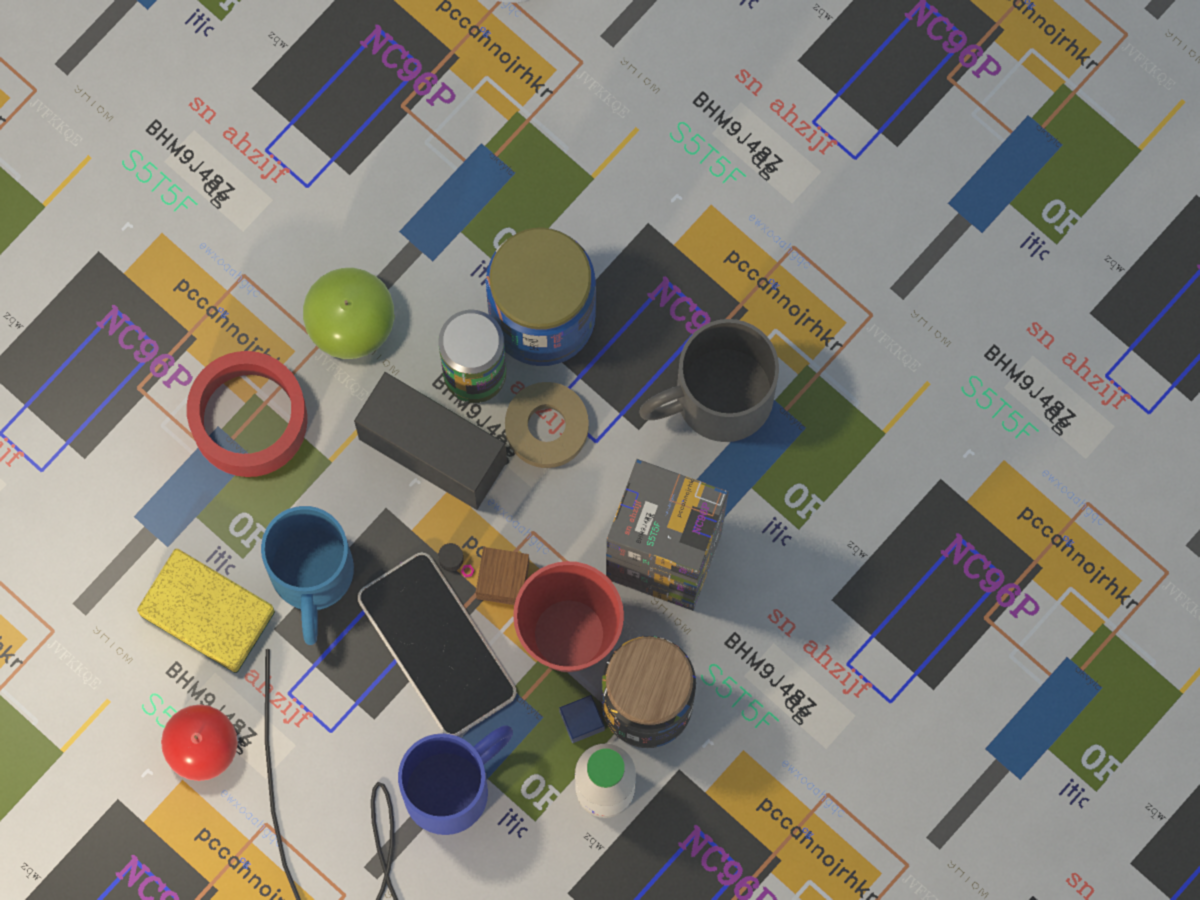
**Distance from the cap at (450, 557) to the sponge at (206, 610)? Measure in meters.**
0.21 meters

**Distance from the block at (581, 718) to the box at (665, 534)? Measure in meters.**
0.22 meters

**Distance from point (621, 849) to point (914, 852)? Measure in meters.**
0.24 meters

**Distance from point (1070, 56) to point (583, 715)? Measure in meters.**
0.70 meters

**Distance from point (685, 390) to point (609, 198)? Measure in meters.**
0.23 meters

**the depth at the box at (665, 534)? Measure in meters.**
3.78 meters

